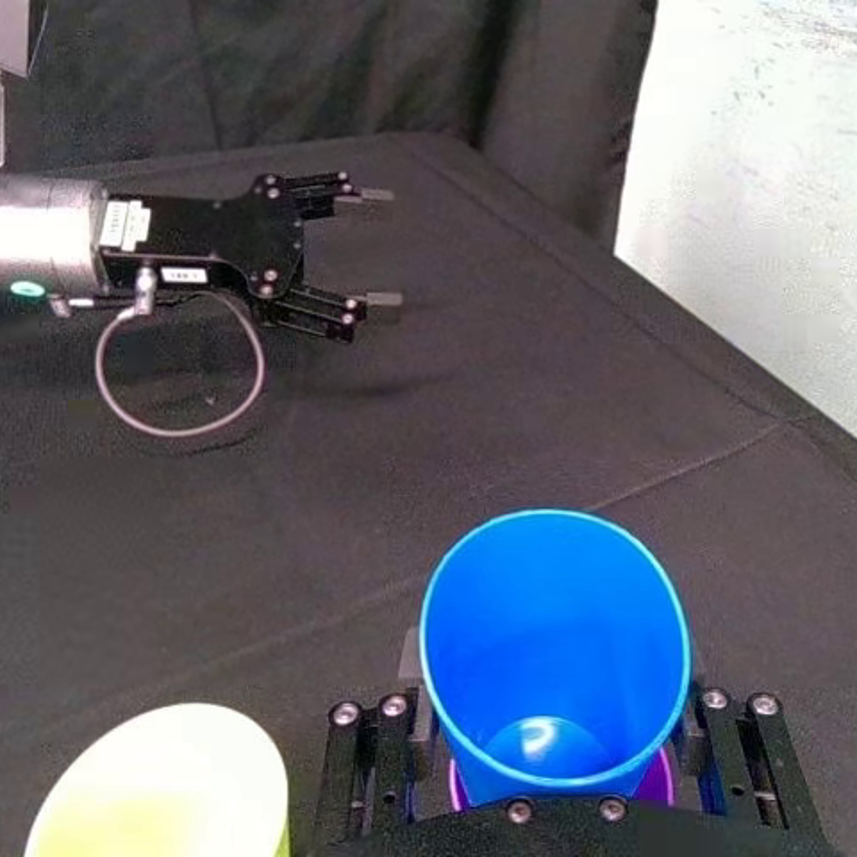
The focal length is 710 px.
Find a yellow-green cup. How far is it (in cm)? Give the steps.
Position in the image: (184, 781)
Edge pixels: (59, 780), (286, 780)
Apparent size = 286 - 59 = 227 px
Actual size ≈ 6.0 cm
Depth = focal length × actual size / apparent size = 710 × 6.0 / 227 = 18.8 cm
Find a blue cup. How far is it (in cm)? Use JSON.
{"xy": [554, 625], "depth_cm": 18.8}
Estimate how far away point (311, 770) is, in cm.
27.4
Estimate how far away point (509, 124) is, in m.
0.835
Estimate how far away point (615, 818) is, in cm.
11.7
